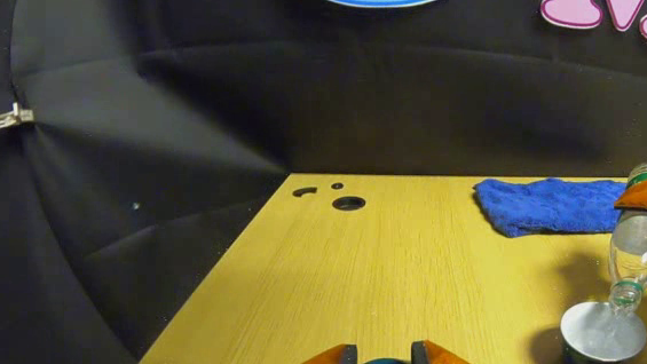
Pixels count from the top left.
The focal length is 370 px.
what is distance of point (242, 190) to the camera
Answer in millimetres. 721
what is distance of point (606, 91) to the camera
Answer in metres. 0.486
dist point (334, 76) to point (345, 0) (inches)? 5.6
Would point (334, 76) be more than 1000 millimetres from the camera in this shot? nope
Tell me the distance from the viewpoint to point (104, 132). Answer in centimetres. 55.9
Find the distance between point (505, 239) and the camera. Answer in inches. 17.9
